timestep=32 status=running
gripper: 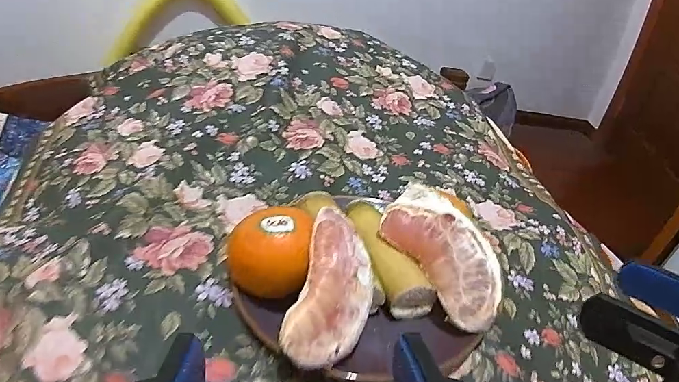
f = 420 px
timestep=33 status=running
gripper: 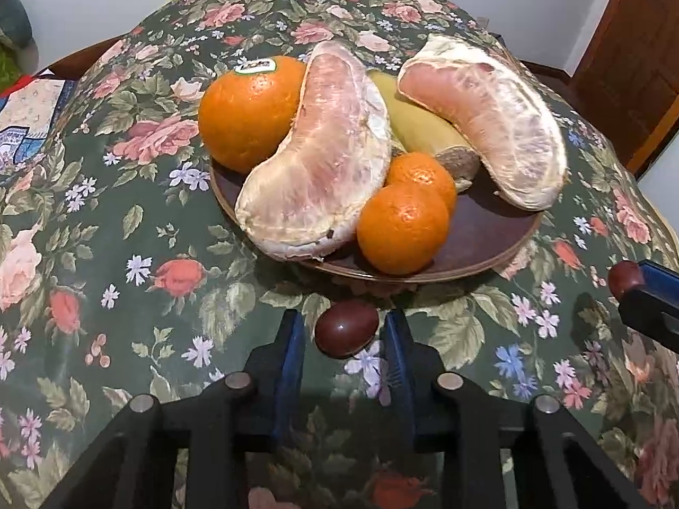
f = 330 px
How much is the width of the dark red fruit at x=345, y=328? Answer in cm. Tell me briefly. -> roughly 2.7 cm
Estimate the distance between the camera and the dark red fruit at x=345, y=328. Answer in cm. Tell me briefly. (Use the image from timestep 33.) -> It's about 11.8 cm away.
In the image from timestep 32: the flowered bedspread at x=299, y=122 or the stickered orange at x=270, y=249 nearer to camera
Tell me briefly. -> The stickered orange, by the look of it.
